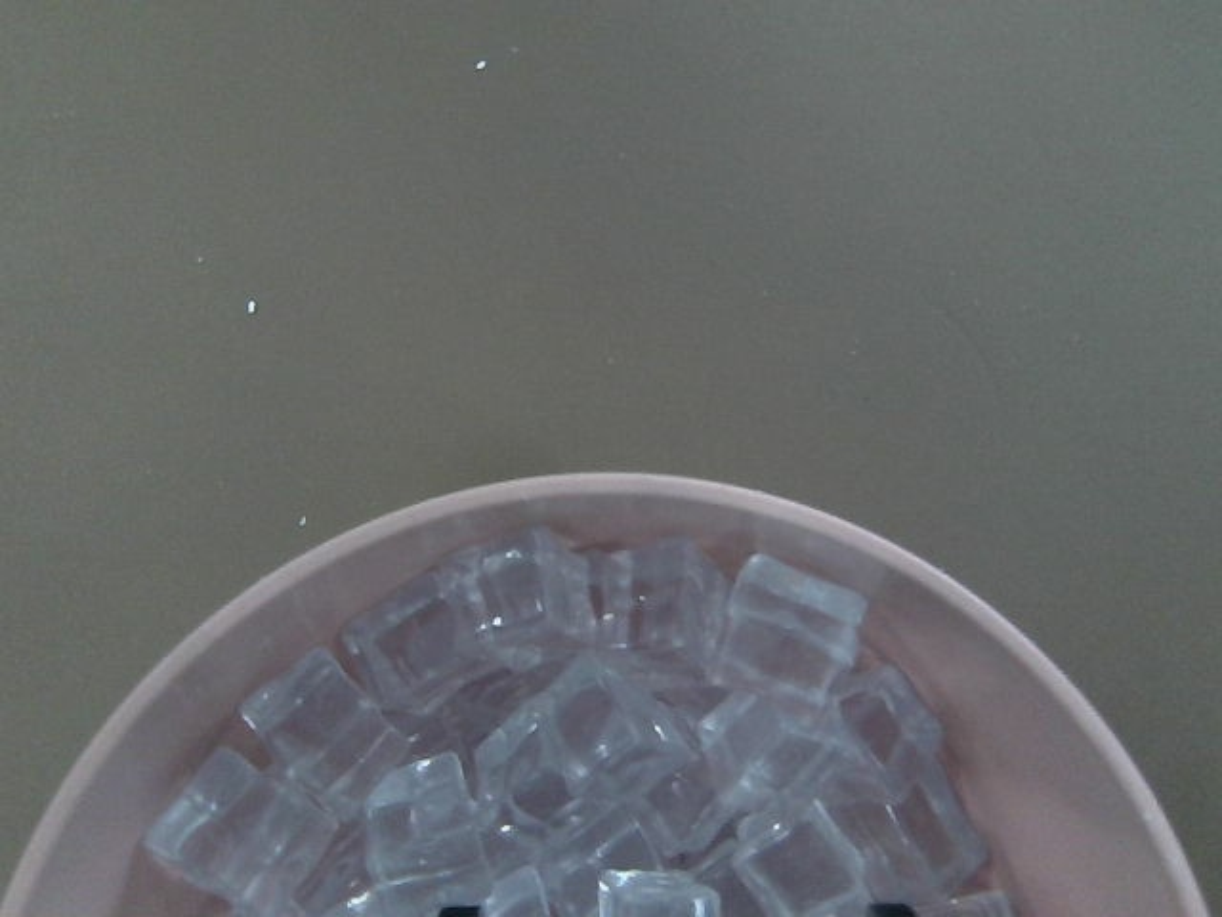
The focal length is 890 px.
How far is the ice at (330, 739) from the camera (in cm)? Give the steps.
Actual span ~ 3.0 cm
Opposite edges: (276, 678), (372, 788)
Span in pixels = sqrt((372 - 276)**2 + (788 - 678)**2) = 146 px
Distance = focal length * actual span / span in pixels = 890 * 3.0 / 146 = 18.3 cm
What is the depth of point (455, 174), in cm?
24.9
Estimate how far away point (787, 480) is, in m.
0.247
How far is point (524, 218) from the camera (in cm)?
24.9
